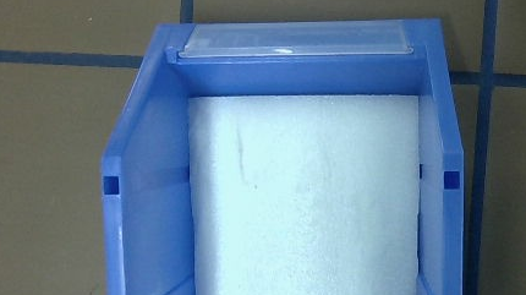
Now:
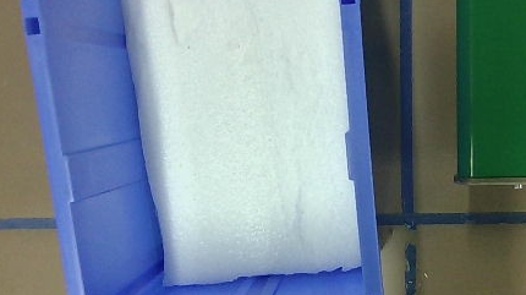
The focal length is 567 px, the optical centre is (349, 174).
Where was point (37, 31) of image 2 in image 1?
[116, 189]
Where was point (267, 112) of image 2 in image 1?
[331, 258]
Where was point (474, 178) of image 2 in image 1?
out of view
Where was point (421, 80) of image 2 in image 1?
[490, 230]
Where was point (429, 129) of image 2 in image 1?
[496, 281]
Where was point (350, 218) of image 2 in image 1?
out of view
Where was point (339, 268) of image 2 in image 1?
out of view
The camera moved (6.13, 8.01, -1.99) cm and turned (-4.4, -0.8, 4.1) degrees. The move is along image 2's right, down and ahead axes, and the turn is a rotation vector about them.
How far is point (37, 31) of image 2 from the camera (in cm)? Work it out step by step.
In image 1: (116, 189)
Lens distortion: small
With the camera's turn undone = (116, 189) rotated by (4.4, 0.8, -4.1) degrees = (125, 162)
Parallax in y = 162 - 31 = 131 px
Pixels from centre = 162 - 174 = -12 px
Depth = (focal length * move down - pixels from centre * move ahead) / parallax = (567 * 8.01 - (-12) * (-1.99)) / 131 = (4541.67 - 23.88) / 131 = 4517.79 / 131 = 34.5 cm
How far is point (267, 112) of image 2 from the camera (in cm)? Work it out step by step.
In image 1: (331, 258)
Lens distortion: small
With the camera's turn undone = (331, 258) rotated by (4.4, 0.8, -4.1) degrees = (343, 215)
Parallax in y = 215 - 112 = 103 px
Pixels from centre = 215 - 174 = 41 px
Depth = (focal length * move down - pixels from centre * move ahead) / parallax = (567 * 8.01 - 41 * (-1.99)) / 103 = (4541.67 - (-81.59)) / 103 = 4623.26 / 103 = 44.9 cm
